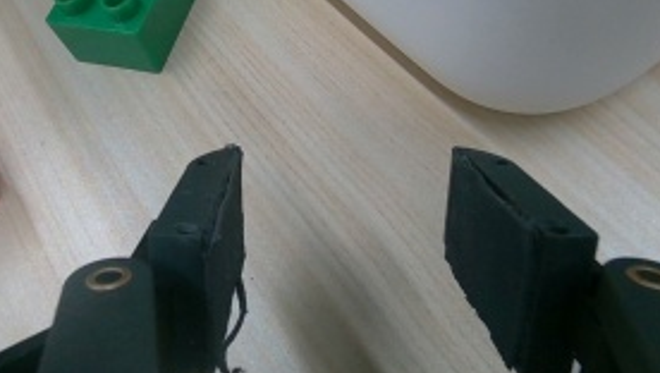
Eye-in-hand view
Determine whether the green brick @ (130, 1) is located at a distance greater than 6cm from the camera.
Yes
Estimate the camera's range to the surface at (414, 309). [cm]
12.3cm.
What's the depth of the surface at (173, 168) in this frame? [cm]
It's 14.4cm away.
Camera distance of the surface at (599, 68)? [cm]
The surface at (599, 68) sits about 11.5cm away.
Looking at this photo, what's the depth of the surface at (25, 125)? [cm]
It's 15.4cm away.
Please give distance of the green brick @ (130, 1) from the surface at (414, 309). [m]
I'd say 0.112m.
